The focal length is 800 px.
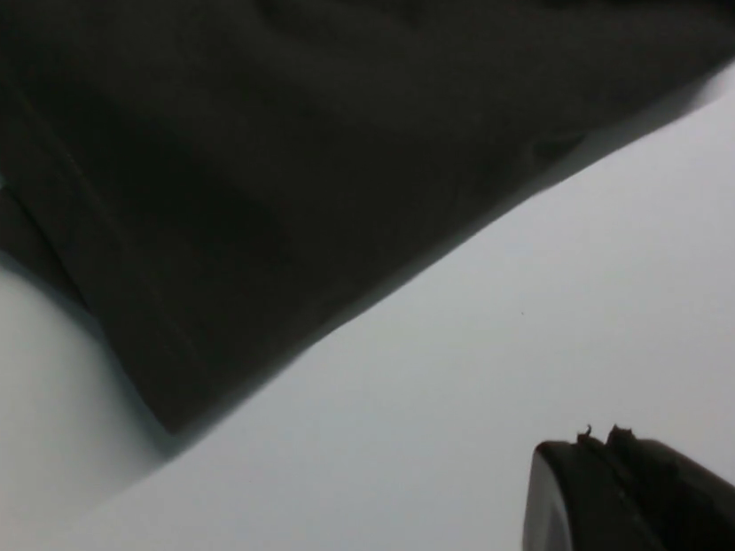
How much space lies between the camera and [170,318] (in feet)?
0.929

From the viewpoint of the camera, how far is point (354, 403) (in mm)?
290

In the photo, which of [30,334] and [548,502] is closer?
[548,502]

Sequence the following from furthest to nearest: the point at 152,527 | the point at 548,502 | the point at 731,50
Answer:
the point at 731,50
the point at 152,527
the point at 548,502

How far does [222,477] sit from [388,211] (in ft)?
0.388

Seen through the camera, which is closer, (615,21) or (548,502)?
(548,502)

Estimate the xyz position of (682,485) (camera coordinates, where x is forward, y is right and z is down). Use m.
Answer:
(0.105, 0.039, 0.026)

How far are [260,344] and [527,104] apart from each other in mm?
141

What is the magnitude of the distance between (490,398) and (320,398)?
0.062 meters

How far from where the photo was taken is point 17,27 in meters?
0.313

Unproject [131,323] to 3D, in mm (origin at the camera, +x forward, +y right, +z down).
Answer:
(280, -84, 17)

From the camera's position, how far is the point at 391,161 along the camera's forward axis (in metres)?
0.319

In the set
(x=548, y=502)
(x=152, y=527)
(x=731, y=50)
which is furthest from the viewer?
(x=731, y=50)

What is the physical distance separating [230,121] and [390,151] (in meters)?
0.064

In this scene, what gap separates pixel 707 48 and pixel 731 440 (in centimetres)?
15.1

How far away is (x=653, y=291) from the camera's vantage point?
1.044ft

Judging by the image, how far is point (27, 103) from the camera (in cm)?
30.6

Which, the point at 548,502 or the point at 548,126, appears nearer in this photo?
the point at 548,502

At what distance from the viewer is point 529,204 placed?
0.323m

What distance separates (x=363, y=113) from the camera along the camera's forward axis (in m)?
0.324

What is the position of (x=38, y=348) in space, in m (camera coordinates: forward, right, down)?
(0.281, -0.119, 0.026)

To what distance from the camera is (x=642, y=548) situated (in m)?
0.091

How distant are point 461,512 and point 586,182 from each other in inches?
5.50
